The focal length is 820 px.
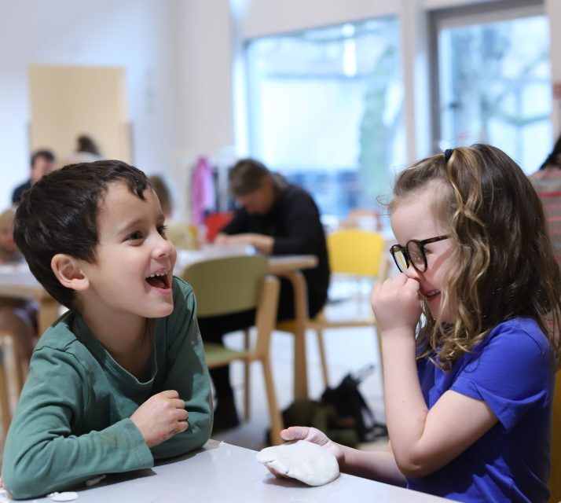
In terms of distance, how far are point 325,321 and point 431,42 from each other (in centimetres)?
359

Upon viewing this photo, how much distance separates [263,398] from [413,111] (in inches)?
126

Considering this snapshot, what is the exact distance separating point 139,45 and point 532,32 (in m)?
3.72

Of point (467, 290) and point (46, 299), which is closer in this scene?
point (467, 290)

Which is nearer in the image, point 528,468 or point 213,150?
point 528,468

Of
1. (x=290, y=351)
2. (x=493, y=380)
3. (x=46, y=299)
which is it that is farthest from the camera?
(x=290, y=351)

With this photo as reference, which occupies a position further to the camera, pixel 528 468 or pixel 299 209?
pixel 299 209

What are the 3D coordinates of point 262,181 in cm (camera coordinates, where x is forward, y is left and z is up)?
(388, 8, 33)

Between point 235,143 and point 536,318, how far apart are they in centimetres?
689

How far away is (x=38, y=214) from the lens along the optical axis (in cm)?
112

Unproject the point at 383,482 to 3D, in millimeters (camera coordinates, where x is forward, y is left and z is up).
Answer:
(1213, -153, -342)

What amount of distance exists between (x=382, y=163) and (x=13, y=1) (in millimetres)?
3396

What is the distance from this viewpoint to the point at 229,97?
787 centimetres

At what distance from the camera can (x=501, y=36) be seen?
243 inches

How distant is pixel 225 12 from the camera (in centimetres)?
780

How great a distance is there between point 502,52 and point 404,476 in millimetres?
5517

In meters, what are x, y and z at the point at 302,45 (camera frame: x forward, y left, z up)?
(7.52, -0.20, 1.89)

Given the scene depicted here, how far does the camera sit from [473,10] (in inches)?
247

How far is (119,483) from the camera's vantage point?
1.00 metres

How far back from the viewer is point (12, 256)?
357 cm

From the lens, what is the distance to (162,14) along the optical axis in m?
8.09

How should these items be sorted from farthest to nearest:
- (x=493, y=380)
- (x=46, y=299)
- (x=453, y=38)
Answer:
(x=453, y=38) > (x=46, y=299) > (x=493, y=380)

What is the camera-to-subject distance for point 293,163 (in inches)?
308
